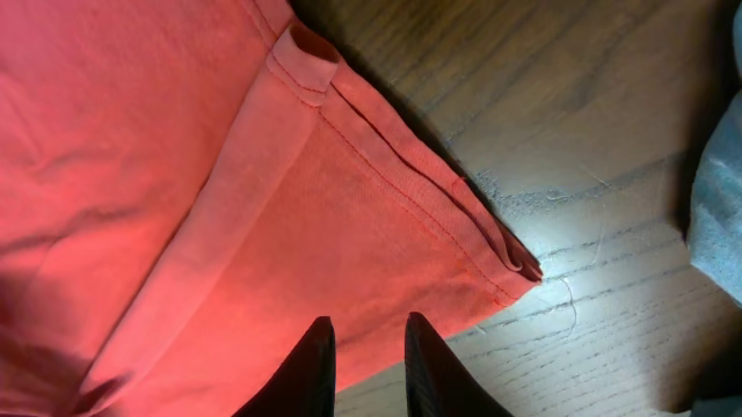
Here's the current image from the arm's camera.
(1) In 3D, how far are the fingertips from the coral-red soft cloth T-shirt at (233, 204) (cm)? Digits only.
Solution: 13
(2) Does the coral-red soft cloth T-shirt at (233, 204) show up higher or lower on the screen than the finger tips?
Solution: higher
